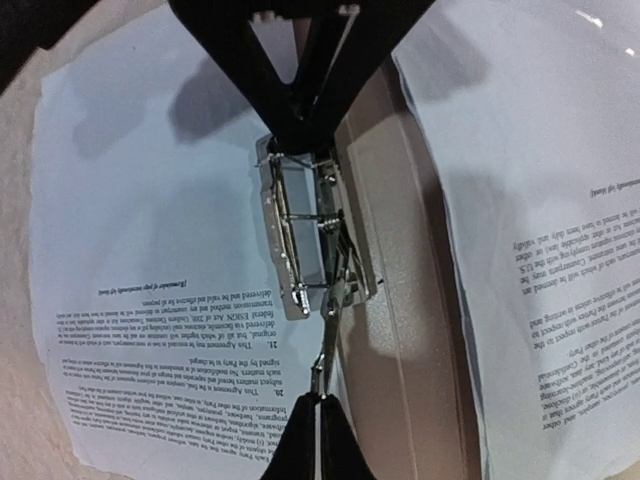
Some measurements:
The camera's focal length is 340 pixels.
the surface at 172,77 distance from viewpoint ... 17.4 cm
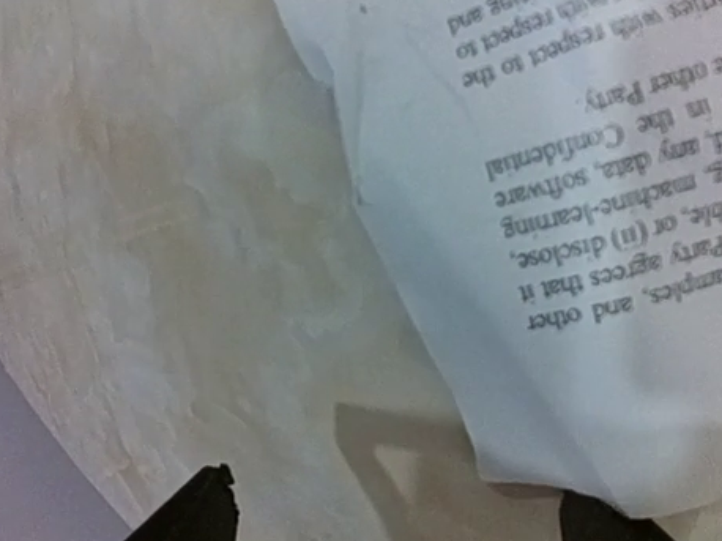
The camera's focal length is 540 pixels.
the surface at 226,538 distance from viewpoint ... 9.4 cm
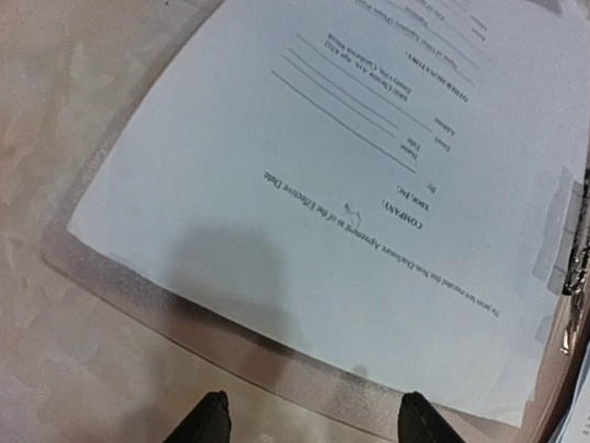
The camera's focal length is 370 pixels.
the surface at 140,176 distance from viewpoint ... 12.5 cm
